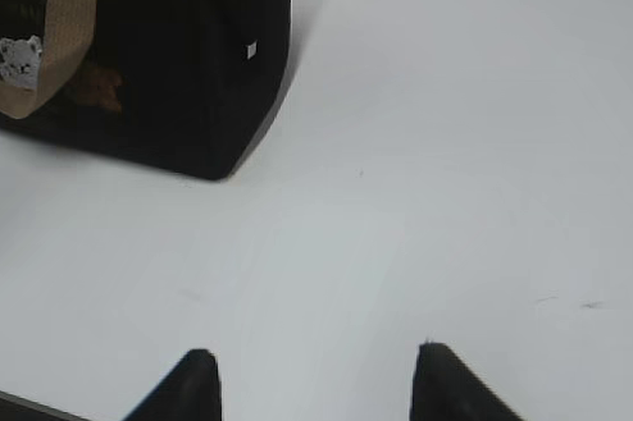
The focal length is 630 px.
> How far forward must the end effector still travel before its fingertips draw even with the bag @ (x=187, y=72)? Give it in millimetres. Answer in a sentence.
Along the gripper's pointing direction, the bag @ (x=187, y=72) lies ahead of the fingertips by 295 millimeters.
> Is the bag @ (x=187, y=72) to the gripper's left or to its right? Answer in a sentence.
To grasp the bag @ (x=187, y=72), the jaws have to slide left.
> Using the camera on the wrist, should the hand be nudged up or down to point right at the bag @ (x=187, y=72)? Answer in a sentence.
Going by the hand-eye camera, the hand must shift toward the bag @ (x=187, y=72) up.
